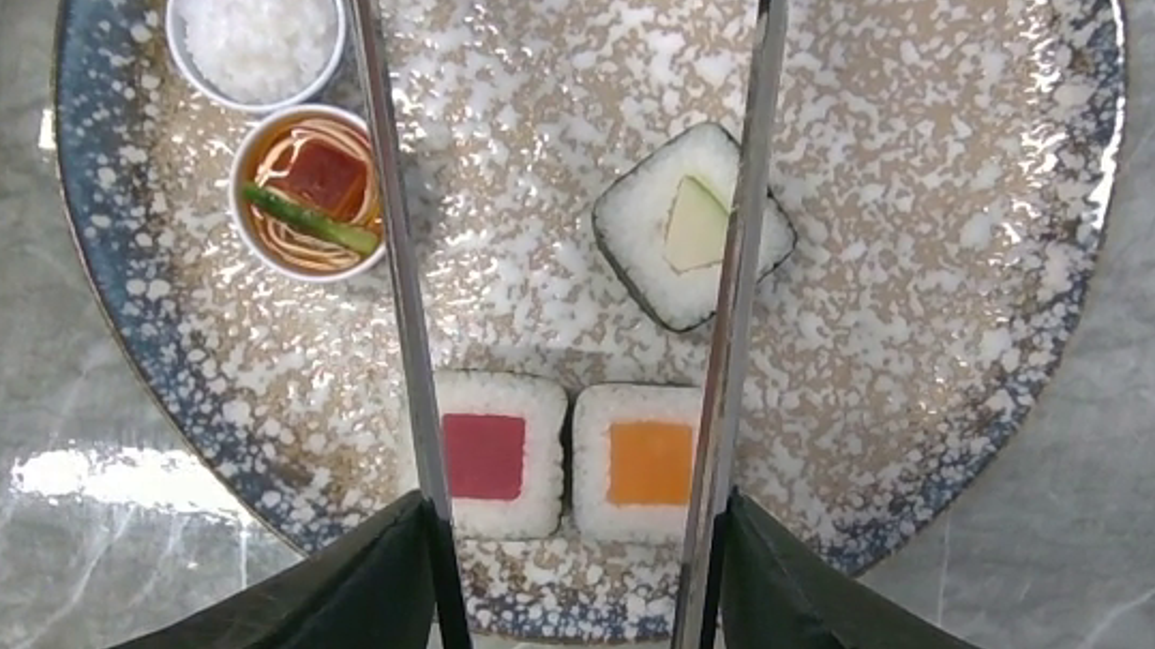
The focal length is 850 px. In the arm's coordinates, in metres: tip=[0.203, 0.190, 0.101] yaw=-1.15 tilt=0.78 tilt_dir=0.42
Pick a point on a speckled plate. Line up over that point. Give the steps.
Speckled plate: pixel (568, 33)
Going straight down, the gripper lands at: (586, 458)
Error right in the picture ≈ -0.006 m
Error up in the picture ≈ 0.110 m
Picture right, in the arm's axes = (cos(yaw), sin(yaw)) = (cos(-1.15), sin(-1.15)) = (0.408, -0.913)
Picture up, in the arm's axes = (-sin(yaw), cos(yaw)) = (0.913, 0.408)
Move = error right * picture right + error up * picture up = -0.006 * (0.408, -0.913) + 0.110 * (0.913, 0.408) = (0.098, 0.050) m
Goal = tip + move = (0.203, 0.190) + (0.098, 0.050) = (0.301, 0.240) m
Distance to move = sqrt(0.098^2 + 0.050^2) = 0.110 m
Lined up before the move (within 0.02 m)? 0.110 >= 0.02, so no
